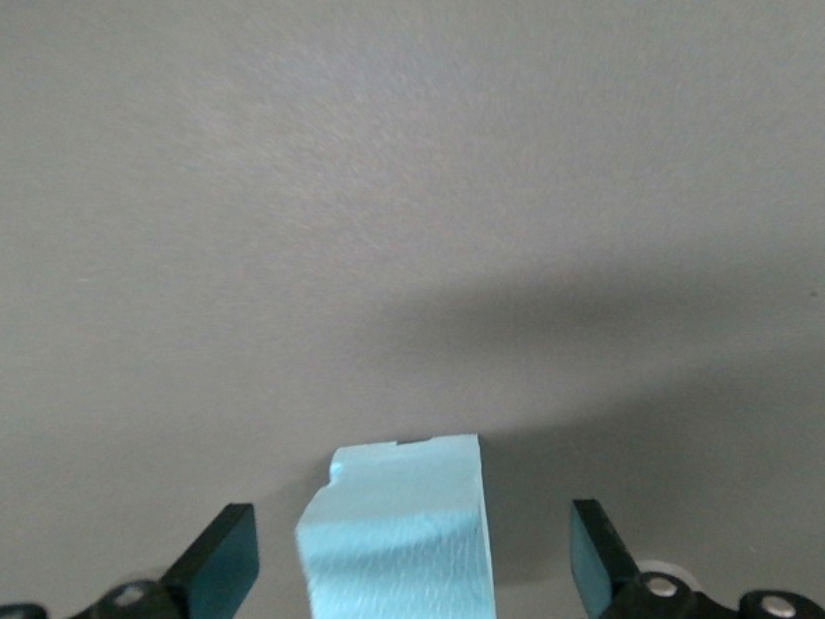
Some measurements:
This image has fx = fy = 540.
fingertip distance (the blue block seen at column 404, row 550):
0.8 cm
